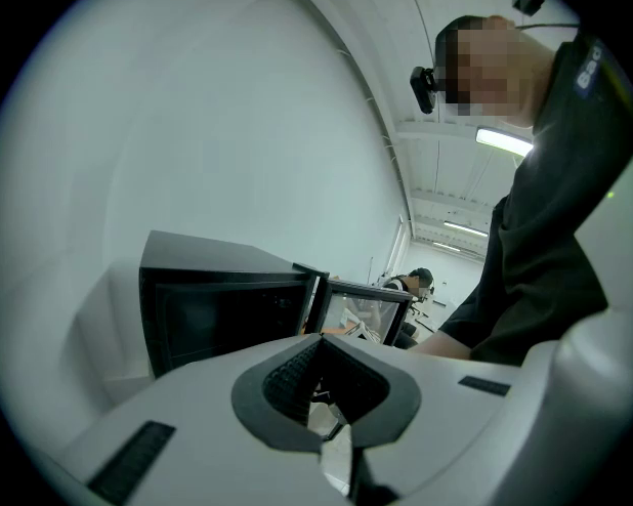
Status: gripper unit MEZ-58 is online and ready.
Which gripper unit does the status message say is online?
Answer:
MEZ-58
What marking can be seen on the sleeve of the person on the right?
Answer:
Pale lettering on a blue patch
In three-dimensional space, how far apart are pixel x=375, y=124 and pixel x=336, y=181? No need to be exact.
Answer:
1.1 m
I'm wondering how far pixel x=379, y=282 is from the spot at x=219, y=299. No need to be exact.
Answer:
3.2 m
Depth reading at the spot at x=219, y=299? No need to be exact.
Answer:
0.5 m
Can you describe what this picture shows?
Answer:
A fisheye view from a gripper shows a dark box-shaped appliance with its door open by a white wall, a person in dark clothes leaning in on the right, and someone else in the background.
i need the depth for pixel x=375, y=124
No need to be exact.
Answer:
1.5 m
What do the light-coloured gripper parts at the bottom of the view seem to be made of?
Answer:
Smooth plastic
